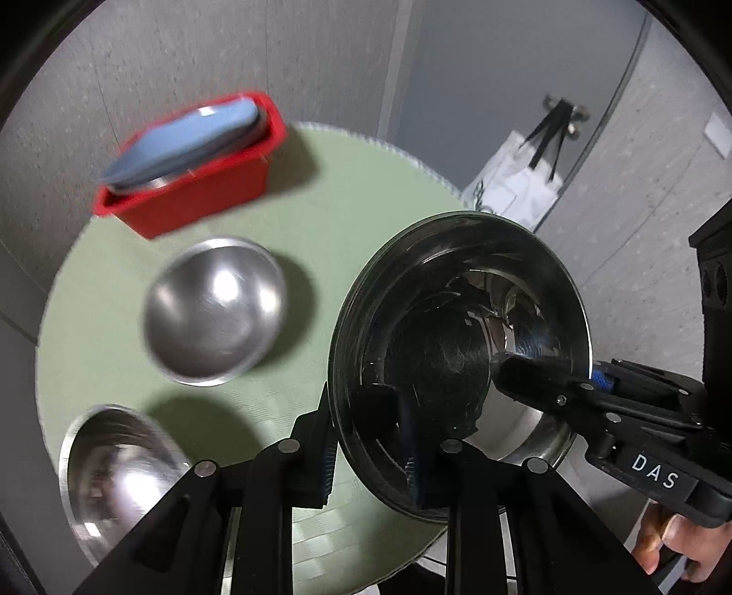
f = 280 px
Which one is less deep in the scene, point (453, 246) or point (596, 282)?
Point (453, 246).

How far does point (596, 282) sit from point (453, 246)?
95.2 centimetres.

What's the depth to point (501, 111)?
76.8 centimetres.

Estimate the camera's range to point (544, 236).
82.7 centimetres.

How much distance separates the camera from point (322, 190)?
30.5 centimetres.

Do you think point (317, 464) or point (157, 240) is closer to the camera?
Point (317, 464).

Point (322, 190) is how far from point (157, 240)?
20.3 centimetres.

